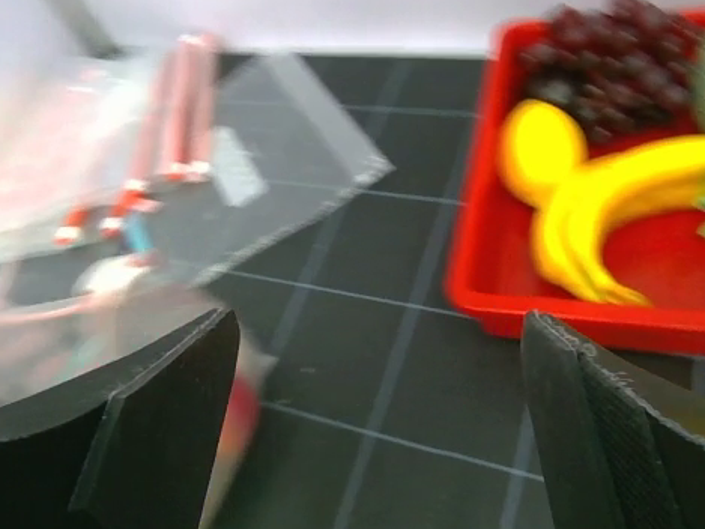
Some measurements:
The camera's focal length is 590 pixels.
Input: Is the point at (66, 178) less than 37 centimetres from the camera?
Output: Nope.
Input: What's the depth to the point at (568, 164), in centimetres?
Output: Roughly 44.0 centimetres.
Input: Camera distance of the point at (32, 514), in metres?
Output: About 0.068 metres from the camera.
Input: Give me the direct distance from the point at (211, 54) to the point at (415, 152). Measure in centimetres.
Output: About 33.9 centimetres.
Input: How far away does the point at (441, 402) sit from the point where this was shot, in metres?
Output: It's about 0.430 metres away.
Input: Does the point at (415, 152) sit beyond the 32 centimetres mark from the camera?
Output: Yep.
